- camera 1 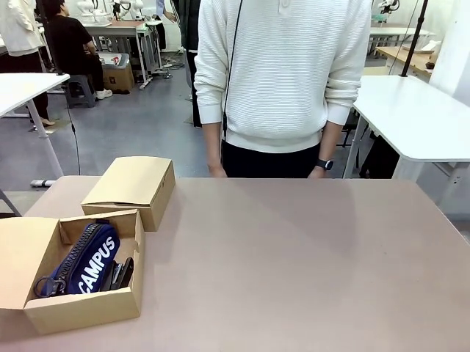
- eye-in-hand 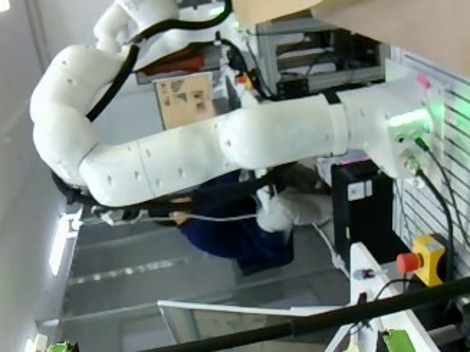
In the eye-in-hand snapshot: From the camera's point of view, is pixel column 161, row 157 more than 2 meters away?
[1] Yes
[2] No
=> [2] No
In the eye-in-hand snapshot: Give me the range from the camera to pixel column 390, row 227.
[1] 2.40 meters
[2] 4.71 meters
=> [1] 2.40 meters
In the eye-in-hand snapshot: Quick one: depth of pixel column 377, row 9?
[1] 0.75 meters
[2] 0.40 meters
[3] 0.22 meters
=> [1] 0.75 meters
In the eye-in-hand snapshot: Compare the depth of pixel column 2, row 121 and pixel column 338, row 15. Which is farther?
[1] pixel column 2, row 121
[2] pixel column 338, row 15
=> [1] pixel column 2, row 121
